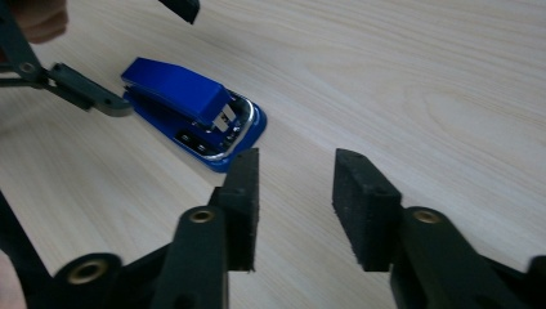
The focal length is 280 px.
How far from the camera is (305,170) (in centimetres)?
18.8

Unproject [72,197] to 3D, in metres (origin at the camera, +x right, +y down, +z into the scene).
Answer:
(-0.164, 0.036, 0.228)

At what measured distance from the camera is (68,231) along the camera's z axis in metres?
0.215

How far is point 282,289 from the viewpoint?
0.161 meters

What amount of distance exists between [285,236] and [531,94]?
17.5 centimetres

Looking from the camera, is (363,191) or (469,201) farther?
(469,201)

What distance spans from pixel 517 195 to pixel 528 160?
0.074 ft

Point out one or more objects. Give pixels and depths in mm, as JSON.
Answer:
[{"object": "stapler", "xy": [186, 110], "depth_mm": 164}]

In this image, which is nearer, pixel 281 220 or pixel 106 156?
pixel 281 220

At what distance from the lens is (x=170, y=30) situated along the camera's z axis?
11.40 inches

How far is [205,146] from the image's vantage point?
0.649 feet

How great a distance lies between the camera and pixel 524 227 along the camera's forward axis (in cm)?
14.6

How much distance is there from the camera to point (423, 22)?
214 millimetres

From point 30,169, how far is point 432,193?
12.97 inches

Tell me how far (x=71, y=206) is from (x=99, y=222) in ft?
0.114

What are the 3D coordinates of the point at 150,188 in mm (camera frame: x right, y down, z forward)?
(-93, 26, 212)

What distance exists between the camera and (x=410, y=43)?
0.209 meters

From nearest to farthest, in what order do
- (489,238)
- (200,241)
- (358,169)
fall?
(200,241), (358,169), (489,238)
